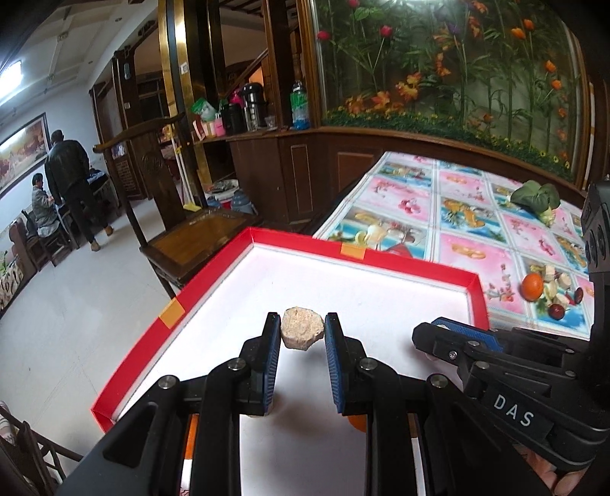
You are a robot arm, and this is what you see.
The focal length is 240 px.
**Looking at this photo, is the spot at pixel column 246, row 142 farther from the camera than the spot at pixel column 305, row 380?**
yes

**Estimate, in the real 3D scene, the distance from the spot at pixel column 305, row 380 to the spot at pixel column 246, row 142. Answer in cm. A rough figure will do. Reply in plain English.**
~158 cm

**Which is nearer to us in this shot, the spot at pixel column 298, row 101 or the spot at pixel column 340, row 448? Reply in plain English.**
the spot at pixel column 340, row 448

**Distance from camera: which is greater, the spot at pixel column 322, row 185 or the spot at pixel column 431, row 382? Reply in plain English.**
The more distant is the spot at pixel column 322, row 185.

**Tell me the distance from the viewpoint to the spot at pixel column 198, row 339. Answer in cm. A rough figure will do. Reply in plain English.**
Around 19 cm.

**How far is the spot at pixel column 298, row 101 to the spot at pixel column 340, row 448? Answer in cm. A rough figure will do. Reply in plain English.**
Estimated: 154 cm.

